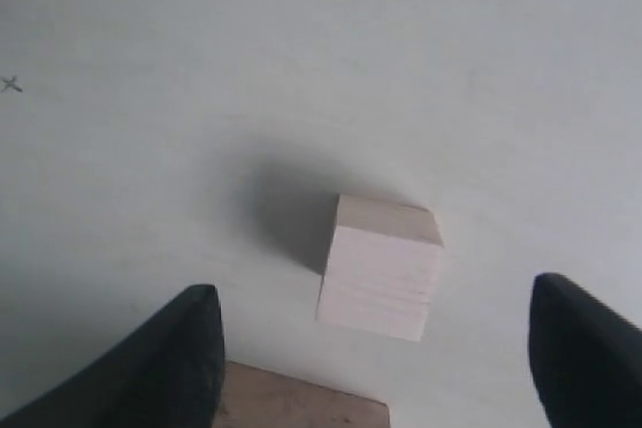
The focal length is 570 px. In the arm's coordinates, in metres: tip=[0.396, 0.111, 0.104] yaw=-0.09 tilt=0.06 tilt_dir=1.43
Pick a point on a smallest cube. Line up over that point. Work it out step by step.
Smallest cube: pixel (382, 272)
Spot straight below the gripper: (365, 156)
Offset right in the picture ≈ 0.006 m
Offset up in the picture ≈ -0.032 m
Picture right, in the arm's axes = (cos(yaw), sin(yaw)) = (cos(-0.09), sin(-0.09)) = (0.996, -0.090)
Picture up, in the arm's axes = (-sin(yaw), cos(yaw)) = (0.090, 0.996)
Move = offset right × picture right + offset up × picture up = 0.006 × (0.996, -0.090) + (-0.032) × (0.090, 0.996) = (0.003, -0.032) m
Target = tip + move = (0.396, 0.111) + (0.003, -0.032) = (0.399, 0.079) m
Distance to move = √(0.003² + (-0.032)²) = 0.032 m
Lined up before the move (within 0.02 m)? 0.032 ≥ 0.02, so no
